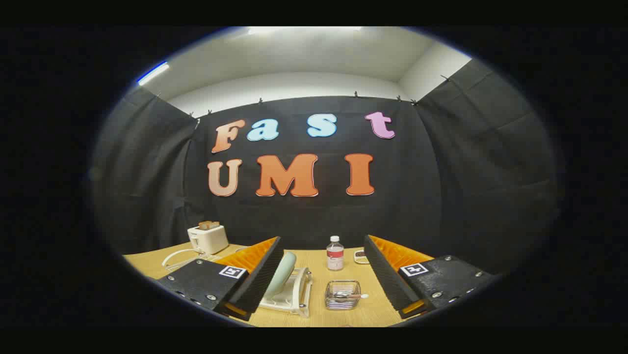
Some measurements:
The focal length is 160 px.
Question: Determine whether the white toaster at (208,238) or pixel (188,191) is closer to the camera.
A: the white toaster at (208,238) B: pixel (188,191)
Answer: A

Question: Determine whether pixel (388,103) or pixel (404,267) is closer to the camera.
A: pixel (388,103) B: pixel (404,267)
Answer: B

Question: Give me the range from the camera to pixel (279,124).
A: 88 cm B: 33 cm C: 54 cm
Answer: A

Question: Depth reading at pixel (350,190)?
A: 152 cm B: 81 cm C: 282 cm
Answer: B

